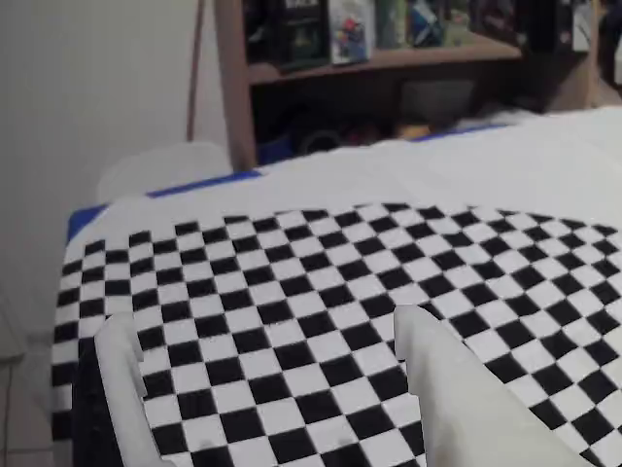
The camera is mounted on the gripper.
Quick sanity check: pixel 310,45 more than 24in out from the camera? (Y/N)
Y
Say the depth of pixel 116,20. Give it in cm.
Roughly 97.4cm.
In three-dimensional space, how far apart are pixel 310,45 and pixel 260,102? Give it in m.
Roughly 0.379m in a straight line.
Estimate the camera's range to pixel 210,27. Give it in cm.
Approximately 105.6cm.
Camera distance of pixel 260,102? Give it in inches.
Its depth is about 48.6in.
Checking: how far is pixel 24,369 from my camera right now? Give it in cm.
That's 131.6cm.
